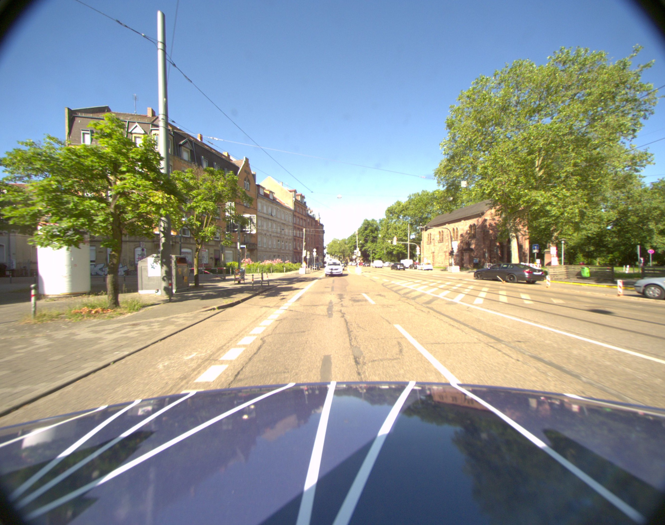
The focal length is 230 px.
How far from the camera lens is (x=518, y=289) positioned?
47.2 feet

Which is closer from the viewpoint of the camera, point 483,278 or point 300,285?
point 300,285

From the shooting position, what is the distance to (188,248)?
103 ft

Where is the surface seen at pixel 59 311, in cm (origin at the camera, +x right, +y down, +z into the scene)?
(-910, 152, 775)

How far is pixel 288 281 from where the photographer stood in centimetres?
2007

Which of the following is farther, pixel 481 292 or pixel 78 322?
pixel 481 292

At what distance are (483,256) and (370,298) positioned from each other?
1405 inches

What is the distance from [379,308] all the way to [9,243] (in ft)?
137

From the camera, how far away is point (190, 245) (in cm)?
3161

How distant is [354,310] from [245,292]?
22.2 ft

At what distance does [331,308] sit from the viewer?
8.96 meters

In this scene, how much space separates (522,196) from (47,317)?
2896 cm

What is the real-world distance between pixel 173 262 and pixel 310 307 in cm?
696

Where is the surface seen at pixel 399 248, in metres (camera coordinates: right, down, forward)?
(20.67, -5.19, 73.08)

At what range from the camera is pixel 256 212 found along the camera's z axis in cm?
4510

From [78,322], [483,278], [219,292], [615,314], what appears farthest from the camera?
[483,278]

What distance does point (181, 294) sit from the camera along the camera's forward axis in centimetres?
1111

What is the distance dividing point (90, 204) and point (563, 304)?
17.2 metres

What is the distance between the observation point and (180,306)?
859 centimetres

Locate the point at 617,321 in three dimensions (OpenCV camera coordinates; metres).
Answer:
(8.16, 1.63, 6.72)

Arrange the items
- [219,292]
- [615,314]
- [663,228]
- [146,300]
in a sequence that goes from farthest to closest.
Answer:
[663,228] > [219,292] > [146,300] > [615,314]

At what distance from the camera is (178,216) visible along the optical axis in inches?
324

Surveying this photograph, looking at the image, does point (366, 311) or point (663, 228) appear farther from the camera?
point (663, 228)
